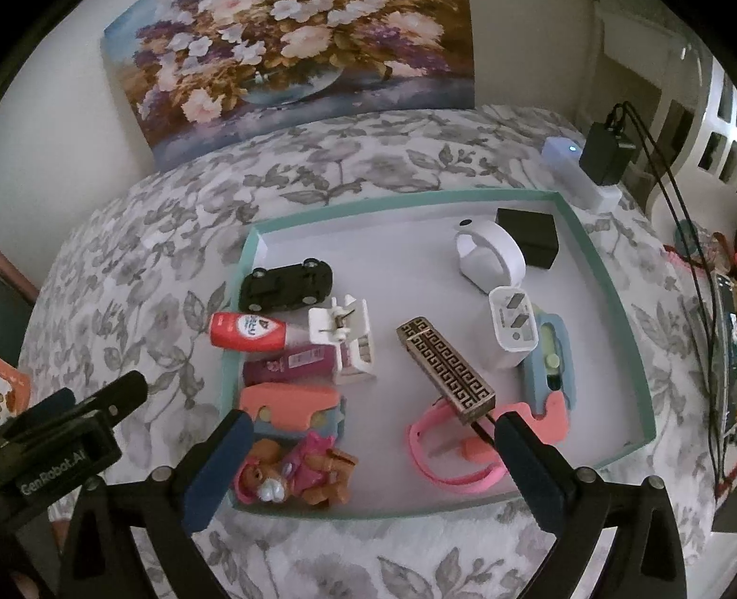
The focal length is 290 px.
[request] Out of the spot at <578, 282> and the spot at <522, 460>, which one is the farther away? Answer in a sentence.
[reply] My answer is the spot at <578, 282>.
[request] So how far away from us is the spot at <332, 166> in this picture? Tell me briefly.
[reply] 32.4 cm, roughly.
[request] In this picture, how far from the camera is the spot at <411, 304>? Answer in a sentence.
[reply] That's 21.5 cm.
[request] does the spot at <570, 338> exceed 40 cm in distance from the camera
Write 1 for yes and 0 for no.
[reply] 0
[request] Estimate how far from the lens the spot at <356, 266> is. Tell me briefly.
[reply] Depth: 24.0 cm.
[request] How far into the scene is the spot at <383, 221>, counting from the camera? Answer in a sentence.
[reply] It's about 25.7 cm away.
